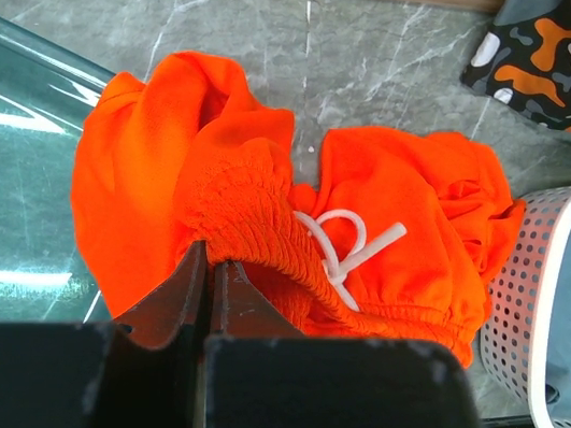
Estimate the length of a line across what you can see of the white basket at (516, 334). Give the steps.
Real size ≈ 18.1 cm
Edge pixels: (530, 195), (530, 413)
Size in the image = 413 - 195 = 218 px
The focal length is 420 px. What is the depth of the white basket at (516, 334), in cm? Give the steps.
Distance = focal length × real size / size in the image = 420 × 18.1 / 218 = 34.9 cm
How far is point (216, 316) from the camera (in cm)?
8.7
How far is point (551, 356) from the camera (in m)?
0.362
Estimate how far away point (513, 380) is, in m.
0.350
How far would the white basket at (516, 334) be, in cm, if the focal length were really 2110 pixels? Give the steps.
Distance = focal length × real size / size in the image = 2110 × 18.1 / 218 = 175.2 cm
